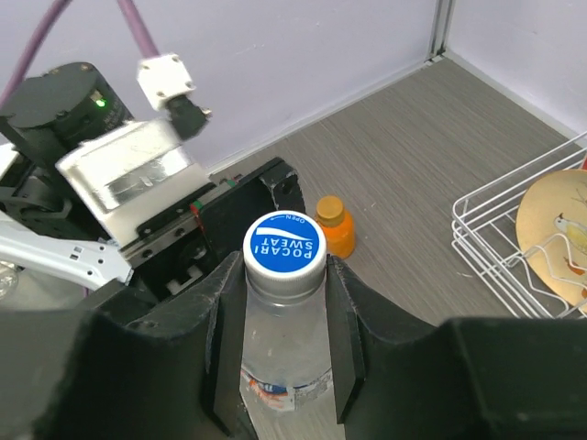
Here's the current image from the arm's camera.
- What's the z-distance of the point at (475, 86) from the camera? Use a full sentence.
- The point at (475, 86) sits 0.744 metres from the camera.
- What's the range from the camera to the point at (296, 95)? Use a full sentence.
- The depth of the point at (296, 95) is 0.782 metres.
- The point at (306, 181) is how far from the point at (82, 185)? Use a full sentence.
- The 3D distance between the point at (82, 185) and the point at (306, 181) comes to 0.544 metres.
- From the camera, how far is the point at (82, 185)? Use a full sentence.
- The point at (82, 185) is at a depth of 0.155 metres.
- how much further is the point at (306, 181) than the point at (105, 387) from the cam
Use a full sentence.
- The depth of the point at (306, 181) exceeds that of the point at (105, 387) by 0.641 metres.
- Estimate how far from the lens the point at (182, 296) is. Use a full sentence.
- The point at (182, 296) lies at roughly 0.097 metres from the camera.
